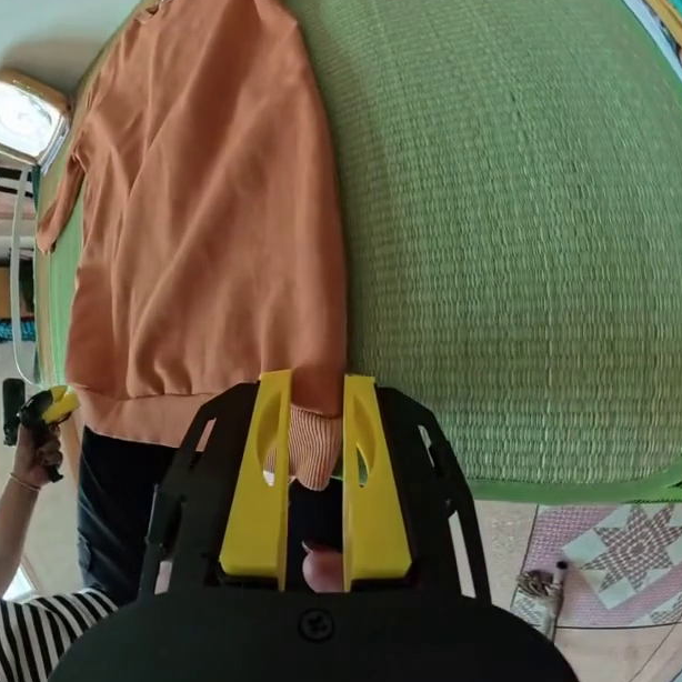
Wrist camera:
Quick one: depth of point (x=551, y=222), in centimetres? 14.4
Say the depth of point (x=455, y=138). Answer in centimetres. 16.5
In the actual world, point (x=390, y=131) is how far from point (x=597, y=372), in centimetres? 19.0
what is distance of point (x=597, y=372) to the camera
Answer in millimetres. 134
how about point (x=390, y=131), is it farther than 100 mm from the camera Yes.
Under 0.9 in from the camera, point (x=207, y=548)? No.
